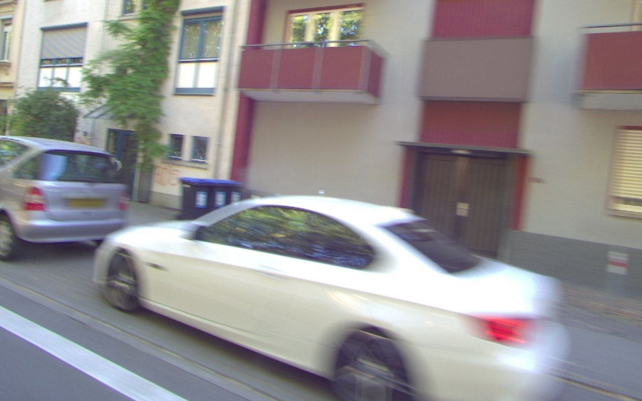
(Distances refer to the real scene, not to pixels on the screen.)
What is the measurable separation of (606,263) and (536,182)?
1.86m

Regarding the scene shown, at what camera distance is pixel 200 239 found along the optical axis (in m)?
4.20

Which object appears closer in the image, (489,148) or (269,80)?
(489,148)

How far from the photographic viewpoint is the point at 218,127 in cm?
1289

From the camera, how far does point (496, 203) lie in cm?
994

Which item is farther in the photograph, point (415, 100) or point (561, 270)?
point (415, 100)

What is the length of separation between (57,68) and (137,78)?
635 centimetres

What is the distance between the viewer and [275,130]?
492 inches

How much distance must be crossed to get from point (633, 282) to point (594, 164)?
2.17 metres

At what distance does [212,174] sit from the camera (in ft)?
42.5

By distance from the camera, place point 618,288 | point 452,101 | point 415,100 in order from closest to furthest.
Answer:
point 618,288, point 415,100, point 452,101

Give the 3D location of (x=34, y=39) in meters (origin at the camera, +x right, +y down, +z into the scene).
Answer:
(-11.45, -6.21, 17.61)

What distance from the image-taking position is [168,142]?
45.7 ft

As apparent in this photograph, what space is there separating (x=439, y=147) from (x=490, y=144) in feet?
3.96

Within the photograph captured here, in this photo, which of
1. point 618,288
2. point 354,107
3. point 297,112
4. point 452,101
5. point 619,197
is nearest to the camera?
point 618,288

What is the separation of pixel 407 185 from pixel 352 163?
1517mm

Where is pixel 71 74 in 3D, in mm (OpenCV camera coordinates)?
(-9269, -4510, 16439)

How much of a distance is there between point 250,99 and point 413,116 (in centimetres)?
460

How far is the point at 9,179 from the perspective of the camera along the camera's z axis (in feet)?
19.1

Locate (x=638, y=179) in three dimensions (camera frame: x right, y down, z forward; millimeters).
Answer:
(5856, -386, 8642)

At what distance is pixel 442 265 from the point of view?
338cm

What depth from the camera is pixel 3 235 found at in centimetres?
577

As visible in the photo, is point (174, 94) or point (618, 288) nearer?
point (618, 288)
